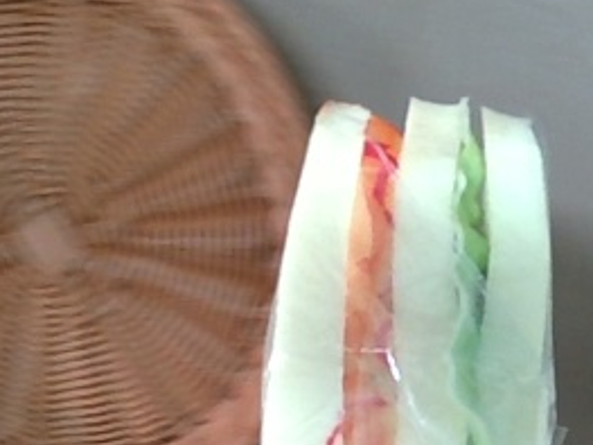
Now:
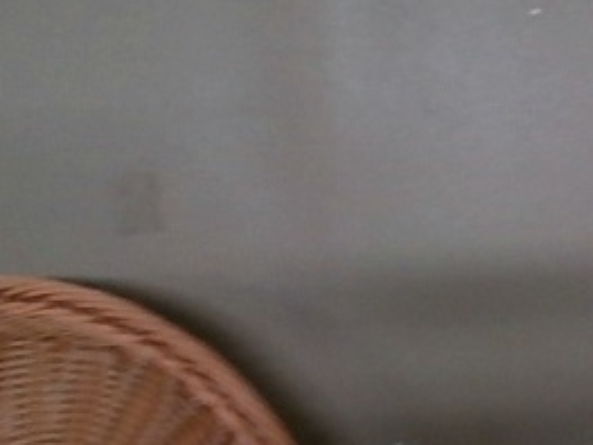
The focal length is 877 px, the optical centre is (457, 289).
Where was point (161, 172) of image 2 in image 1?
out of view
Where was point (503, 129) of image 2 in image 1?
out of view
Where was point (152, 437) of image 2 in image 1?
[177, 141]
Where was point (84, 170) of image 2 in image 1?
out of view
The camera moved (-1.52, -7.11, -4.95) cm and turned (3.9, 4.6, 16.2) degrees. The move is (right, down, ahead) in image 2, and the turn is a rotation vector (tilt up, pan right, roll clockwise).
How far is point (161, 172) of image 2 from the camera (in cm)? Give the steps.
In image 1: out of view, so can't triangulate
Depth by eye: about 42.3 cm
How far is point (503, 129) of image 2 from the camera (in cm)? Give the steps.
In image 1: out of view, so can't triangulate
Depth by eye: about 41.2 cm
